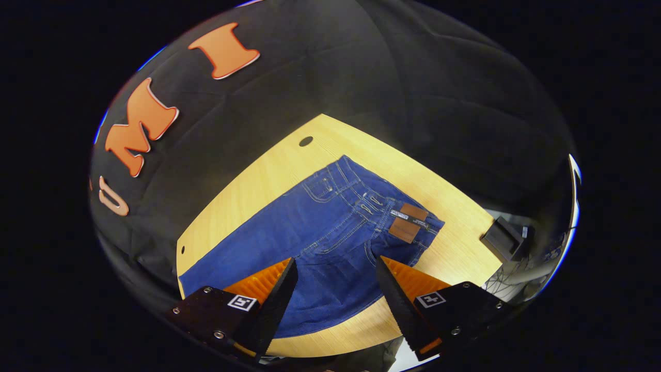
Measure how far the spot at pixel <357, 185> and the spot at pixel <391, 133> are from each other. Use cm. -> 52.3 centimetres
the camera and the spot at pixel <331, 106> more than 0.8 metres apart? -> No
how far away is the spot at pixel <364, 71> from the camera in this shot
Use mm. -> 429 millimetres
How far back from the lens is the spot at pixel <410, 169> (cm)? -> 30.3 centimetres
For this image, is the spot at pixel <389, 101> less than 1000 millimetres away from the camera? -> Yes
